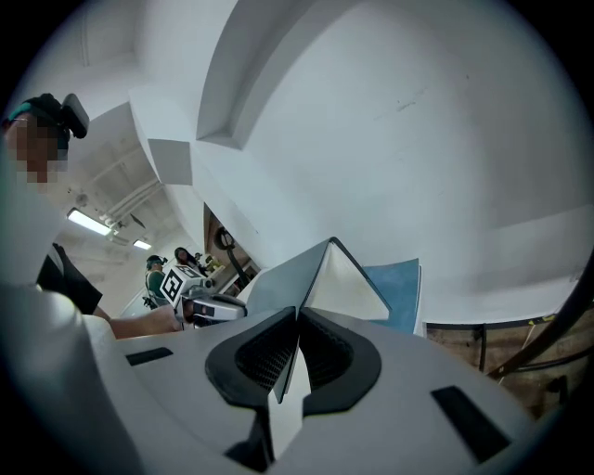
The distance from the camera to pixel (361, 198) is 16.6 inches.
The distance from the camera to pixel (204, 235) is 82.1 inches.
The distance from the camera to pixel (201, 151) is 18.8 inches.
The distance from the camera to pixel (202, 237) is 90.3 inches.
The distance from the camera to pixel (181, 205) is 74.2 inches.
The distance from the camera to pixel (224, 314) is 8.8 inches.
